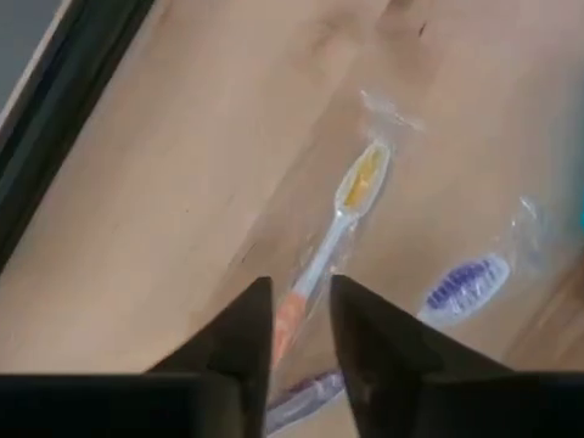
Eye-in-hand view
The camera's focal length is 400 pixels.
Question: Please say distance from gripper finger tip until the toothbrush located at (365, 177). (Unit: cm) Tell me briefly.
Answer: The Euclidean distance from the gripper fingertips to the toothbrush located at (365, 177) is 6.1 cm.

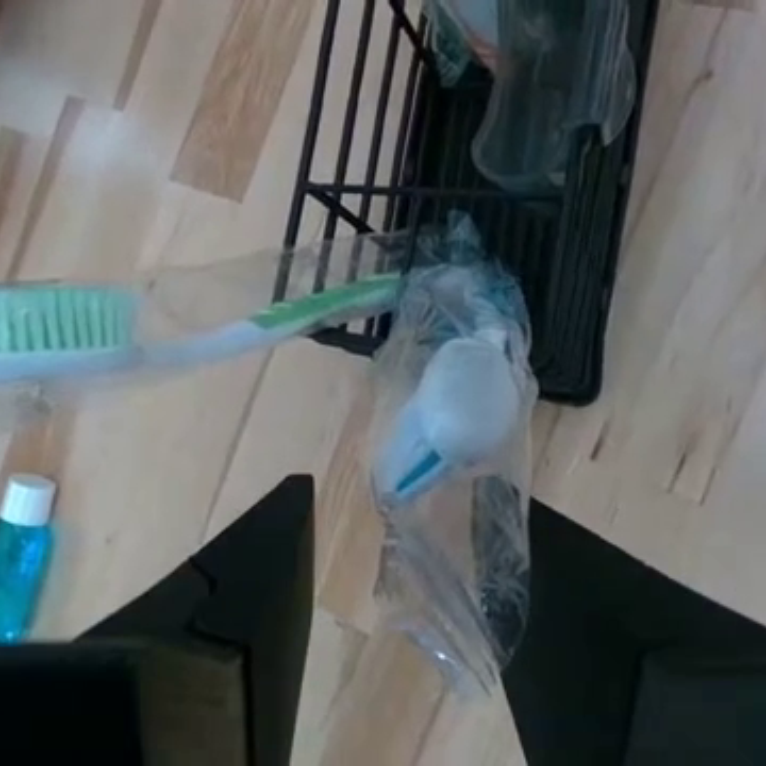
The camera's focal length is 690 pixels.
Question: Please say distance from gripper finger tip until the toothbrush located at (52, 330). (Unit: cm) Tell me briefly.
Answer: The Euclidean distance from the gripper fingertips to the toothbrush located at (52, 330) is 6.3 cm.

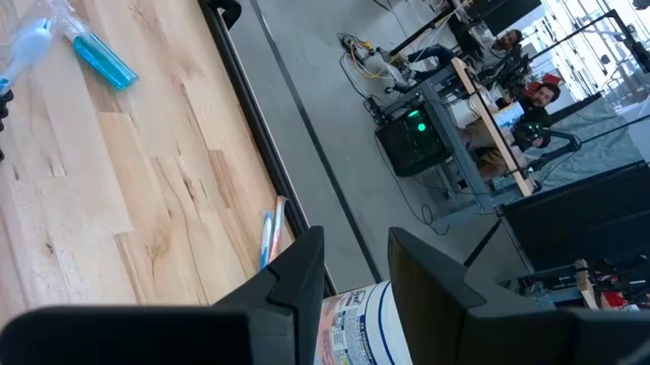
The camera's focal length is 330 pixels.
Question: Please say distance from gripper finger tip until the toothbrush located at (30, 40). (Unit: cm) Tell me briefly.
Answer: The Euclidean distance from the gripper fingertips to the toothbrush located at (30, 40) is 39.7 cm.

